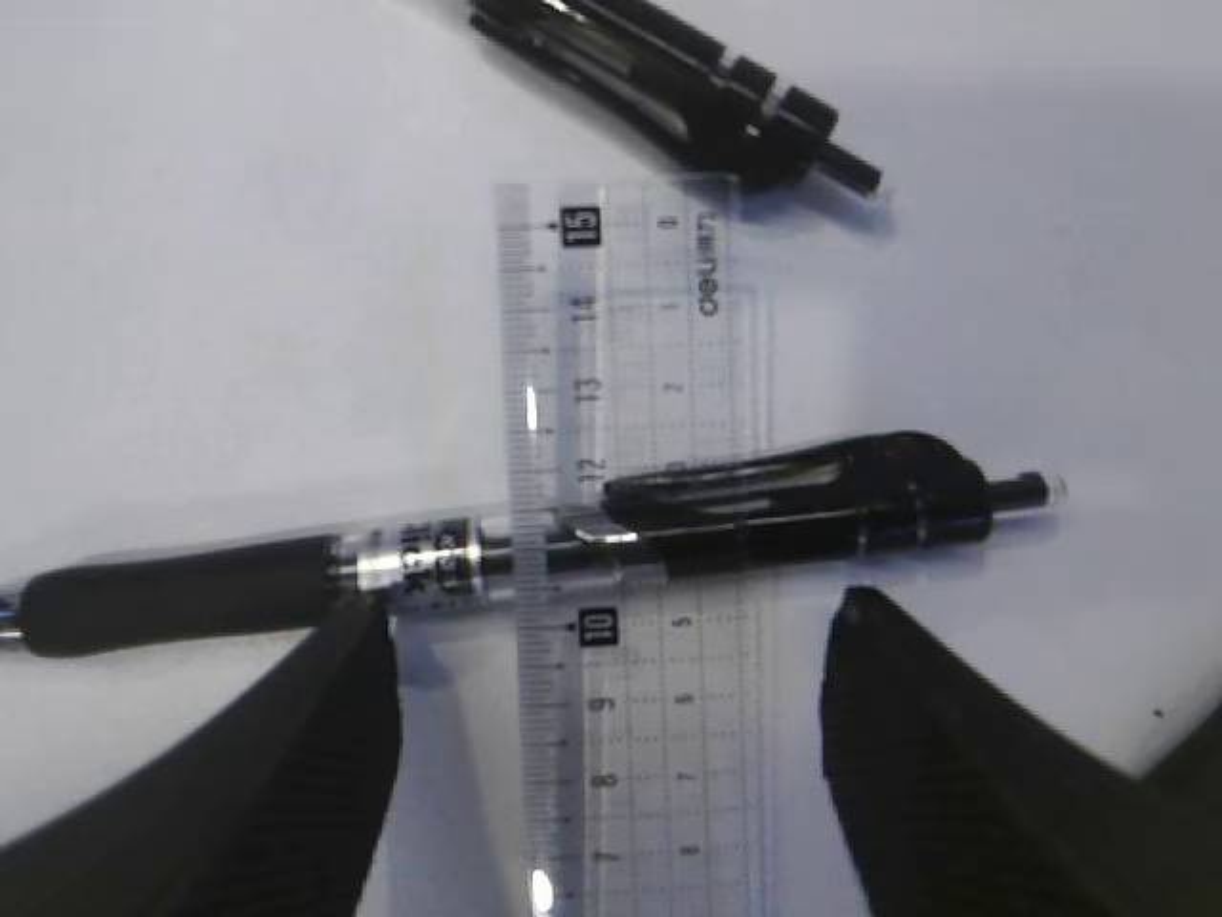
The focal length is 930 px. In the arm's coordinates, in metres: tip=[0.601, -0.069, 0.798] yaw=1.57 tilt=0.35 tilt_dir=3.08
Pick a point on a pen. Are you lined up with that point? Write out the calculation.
Pen: at (892, 491)
Spot straight below the gripper: (603, 606)
Gap right in the picture ≈ 0.038 m
Gap up in the picture ≈ 0.016 m
Picture right, in the arm's axes = (cos(yaw), sin(yaw)) = (cos(1.57), sin(1.57)) = (0.001, 1.000)
Picture up, in the arm's axes = (-sin(yaw), cos(yaw)) = (-1.000, 0.001)
Move = gap right × picture right + gap up × picture up = 0.038 × (0.001, 1.000) + 0.016 × (-1.000, 0.001) = (-0.016, 0.038) m
Goal = tip + move = (0.601, -0.069) + (-0.016, 0.038) = (0.585, -0.031) m
Distance to move = √((-0.016)² + 0.038²) = 0.041 m
Lined up (within 0.02 m)? 0.041 ≥ 0.02, so no
